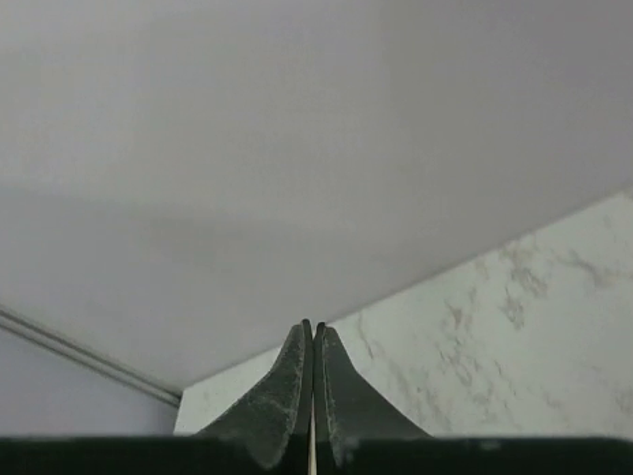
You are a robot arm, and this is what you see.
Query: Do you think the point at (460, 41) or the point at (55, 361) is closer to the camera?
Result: Going with the point at (460, 41).
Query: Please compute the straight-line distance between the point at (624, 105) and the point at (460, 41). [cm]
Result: Close to 20 cm.
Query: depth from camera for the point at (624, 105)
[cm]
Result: About 56 cm from the camera.
